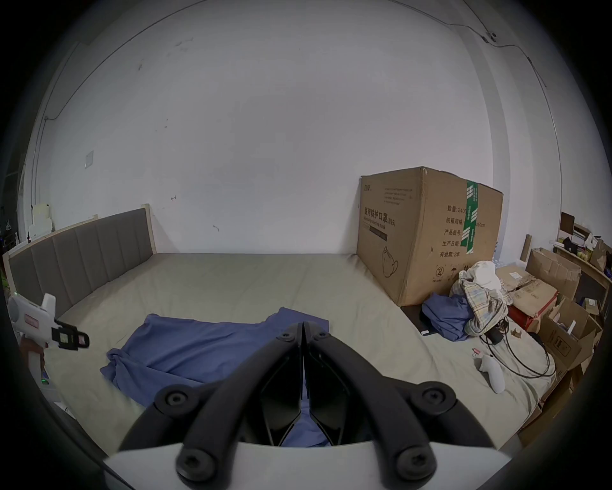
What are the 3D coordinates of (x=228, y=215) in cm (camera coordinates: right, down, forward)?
(-49.6, -19.4, 107.7)

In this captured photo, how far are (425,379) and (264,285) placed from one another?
0.659 m

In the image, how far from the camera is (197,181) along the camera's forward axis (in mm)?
999

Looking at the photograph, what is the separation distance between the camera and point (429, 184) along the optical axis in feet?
1.532

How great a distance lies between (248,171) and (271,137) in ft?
0.820

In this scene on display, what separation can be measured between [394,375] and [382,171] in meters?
1.094

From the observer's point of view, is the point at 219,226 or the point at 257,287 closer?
the point at 257,287

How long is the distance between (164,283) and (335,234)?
1016mm

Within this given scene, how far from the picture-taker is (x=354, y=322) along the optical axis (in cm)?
53.0

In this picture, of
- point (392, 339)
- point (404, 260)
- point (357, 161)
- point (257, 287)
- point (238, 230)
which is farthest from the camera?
point (238, 230)

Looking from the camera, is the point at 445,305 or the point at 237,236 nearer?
the point at 445,305

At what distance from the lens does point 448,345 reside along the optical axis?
14.67 inches

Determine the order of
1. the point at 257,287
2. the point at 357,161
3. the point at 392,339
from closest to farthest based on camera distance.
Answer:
the point at 392,339 → the point at 257,287 → the point at 357,161

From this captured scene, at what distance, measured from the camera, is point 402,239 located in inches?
24.00

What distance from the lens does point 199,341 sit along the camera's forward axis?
1.286 feet

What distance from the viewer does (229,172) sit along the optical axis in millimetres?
1001

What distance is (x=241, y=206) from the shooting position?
3.501 ft

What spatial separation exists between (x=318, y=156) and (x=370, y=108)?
19.24 inches

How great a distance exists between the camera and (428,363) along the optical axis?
335 mm

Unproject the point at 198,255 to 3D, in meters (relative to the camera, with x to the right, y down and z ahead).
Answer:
(-0.716, 0.065, 1.068)

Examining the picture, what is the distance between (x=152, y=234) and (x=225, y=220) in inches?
26.37

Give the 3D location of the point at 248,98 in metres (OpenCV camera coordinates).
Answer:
(-0.362, -0.924, 0.859)

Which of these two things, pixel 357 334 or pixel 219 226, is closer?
pixel 357 334
